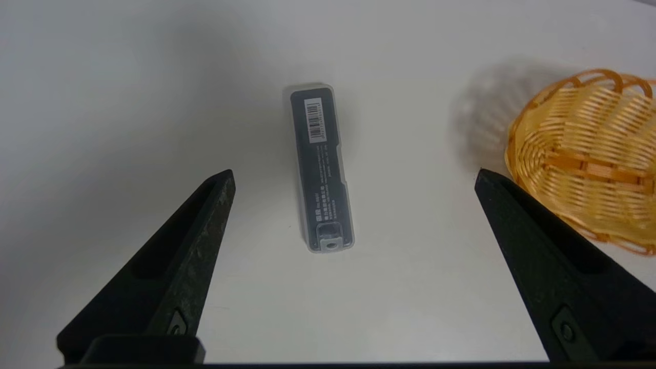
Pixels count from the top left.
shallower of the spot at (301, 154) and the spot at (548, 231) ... the spot at (548, 231)
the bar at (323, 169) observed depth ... 25 cm
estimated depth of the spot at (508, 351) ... 26 cm
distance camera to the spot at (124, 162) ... 27 cm
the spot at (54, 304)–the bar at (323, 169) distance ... 24 cm
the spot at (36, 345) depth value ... 26 cm
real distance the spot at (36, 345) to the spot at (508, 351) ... 37 cm
